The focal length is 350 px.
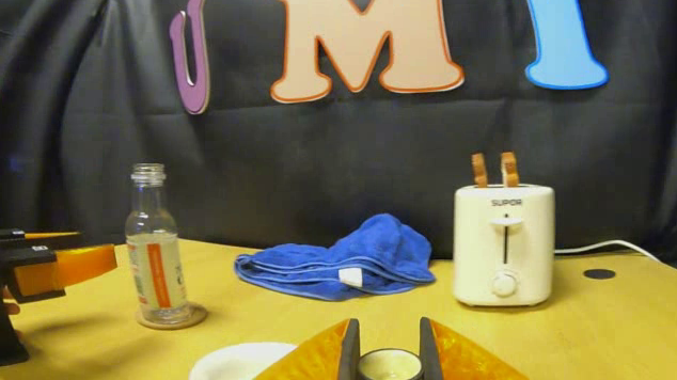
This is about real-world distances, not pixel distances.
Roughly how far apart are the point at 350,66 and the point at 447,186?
331 mm

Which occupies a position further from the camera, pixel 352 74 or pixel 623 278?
pixel 352 74

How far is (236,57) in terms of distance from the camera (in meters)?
0.709

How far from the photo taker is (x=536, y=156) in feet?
1.840

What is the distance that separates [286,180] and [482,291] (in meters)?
0.479

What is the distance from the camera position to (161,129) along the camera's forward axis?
29.94 inches

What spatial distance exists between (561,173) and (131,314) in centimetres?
74.4

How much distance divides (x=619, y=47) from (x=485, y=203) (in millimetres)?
499

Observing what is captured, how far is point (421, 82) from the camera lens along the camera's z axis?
61.5cm

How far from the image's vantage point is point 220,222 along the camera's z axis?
81.4cm

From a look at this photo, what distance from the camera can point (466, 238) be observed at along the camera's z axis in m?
0.420

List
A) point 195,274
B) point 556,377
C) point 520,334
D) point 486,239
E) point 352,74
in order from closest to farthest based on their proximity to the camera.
point 556,377 → point 520,334 → point 486,239 → point 195,274 → point 352,74

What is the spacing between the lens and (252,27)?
0.686m

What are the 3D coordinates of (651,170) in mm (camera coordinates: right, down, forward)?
(587, -35, 449)

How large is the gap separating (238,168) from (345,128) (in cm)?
26.9

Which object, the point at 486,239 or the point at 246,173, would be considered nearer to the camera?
the point at 486,239

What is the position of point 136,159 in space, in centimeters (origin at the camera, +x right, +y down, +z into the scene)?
(-53.6, -8.1, 78.8)

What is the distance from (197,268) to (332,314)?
318mm

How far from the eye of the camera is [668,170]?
0.426m

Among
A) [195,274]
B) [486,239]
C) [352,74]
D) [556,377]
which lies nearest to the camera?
[556,377]

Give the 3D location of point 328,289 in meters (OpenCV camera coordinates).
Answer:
(-0.019, 0.168, 0.492)

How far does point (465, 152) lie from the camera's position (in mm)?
616

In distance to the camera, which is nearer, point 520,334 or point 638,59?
point 520,334
